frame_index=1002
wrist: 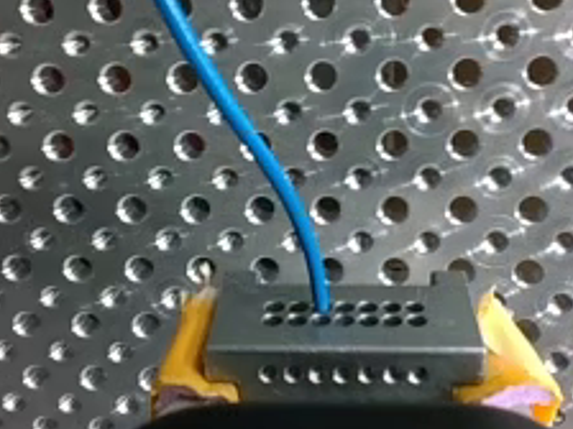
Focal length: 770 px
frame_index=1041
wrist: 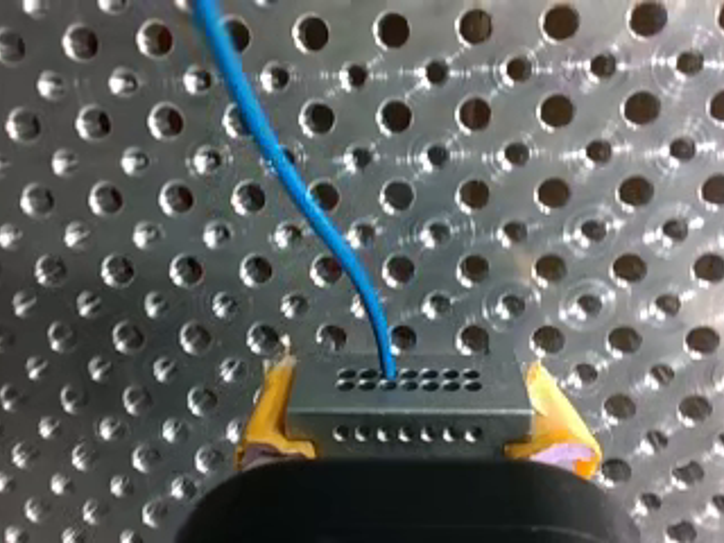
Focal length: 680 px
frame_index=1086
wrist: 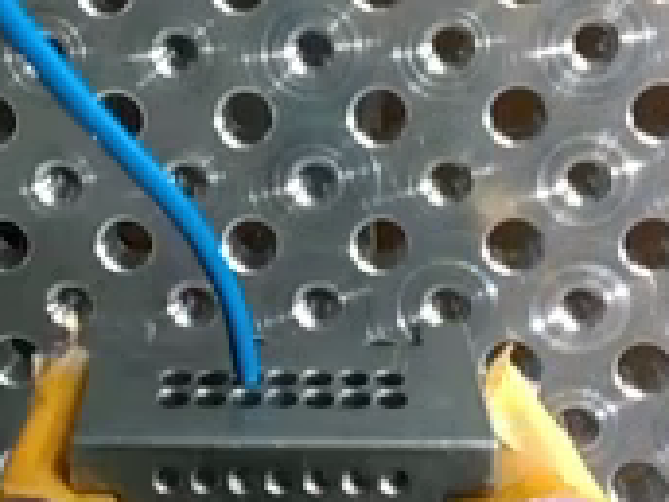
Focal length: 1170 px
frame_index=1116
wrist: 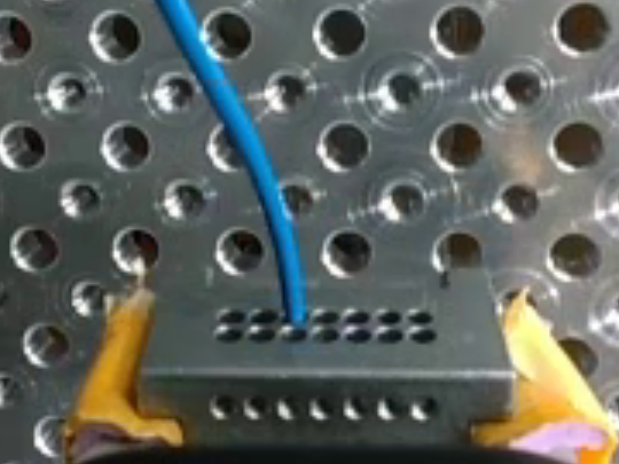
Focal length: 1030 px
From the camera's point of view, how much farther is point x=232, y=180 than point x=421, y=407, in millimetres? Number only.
77

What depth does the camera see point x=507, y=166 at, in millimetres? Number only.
180

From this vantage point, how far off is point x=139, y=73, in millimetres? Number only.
184

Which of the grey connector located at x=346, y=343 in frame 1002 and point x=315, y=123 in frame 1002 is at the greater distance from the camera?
point x=315, y=123 in frame 1002

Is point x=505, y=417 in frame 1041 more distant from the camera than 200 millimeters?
no

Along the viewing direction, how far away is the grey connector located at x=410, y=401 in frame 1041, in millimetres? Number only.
113

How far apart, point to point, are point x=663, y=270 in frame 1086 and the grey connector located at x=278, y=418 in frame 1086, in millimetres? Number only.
86

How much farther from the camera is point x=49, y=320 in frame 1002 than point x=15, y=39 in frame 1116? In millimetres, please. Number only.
67

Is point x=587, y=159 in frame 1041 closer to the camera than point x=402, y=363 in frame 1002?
no

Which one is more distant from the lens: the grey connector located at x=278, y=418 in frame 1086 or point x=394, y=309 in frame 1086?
point x=394, y=309 in frame 1086

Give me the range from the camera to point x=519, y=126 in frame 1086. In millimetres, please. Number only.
176

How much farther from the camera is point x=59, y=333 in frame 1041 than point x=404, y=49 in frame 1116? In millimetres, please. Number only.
31

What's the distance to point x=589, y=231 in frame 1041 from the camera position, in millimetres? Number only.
176

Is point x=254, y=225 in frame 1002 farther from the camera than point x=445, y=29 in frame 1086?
yes

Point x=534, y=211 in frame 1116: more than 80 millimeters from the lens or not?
yes

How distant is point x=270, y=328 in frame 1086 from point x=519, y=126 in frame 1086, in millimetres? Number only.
50

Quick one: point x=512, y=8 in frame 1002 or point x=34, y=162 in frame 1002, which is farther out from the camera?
point x=34, y=162 in frame 1002

